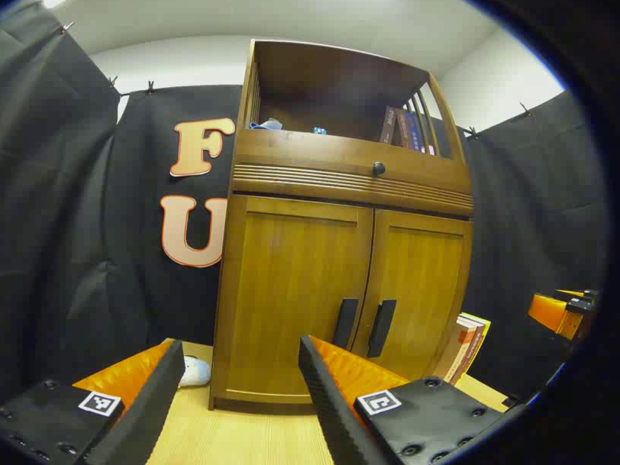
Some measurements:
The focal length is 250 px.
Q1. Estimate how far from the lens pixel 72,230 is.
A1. 593 mm

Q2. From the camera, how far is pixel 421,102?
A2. 722 mm

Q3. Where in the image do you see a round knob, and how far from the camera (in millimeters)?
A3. 379,169, 468 mm

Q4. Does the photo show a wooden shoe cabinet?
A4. yes

